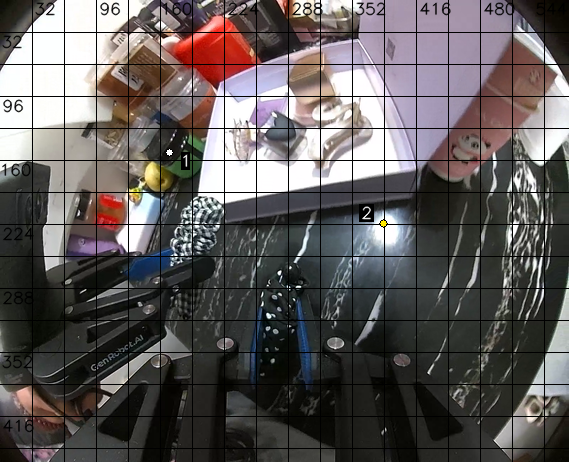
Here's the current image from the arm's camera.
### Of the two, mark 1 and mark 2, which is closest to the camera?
mark 2

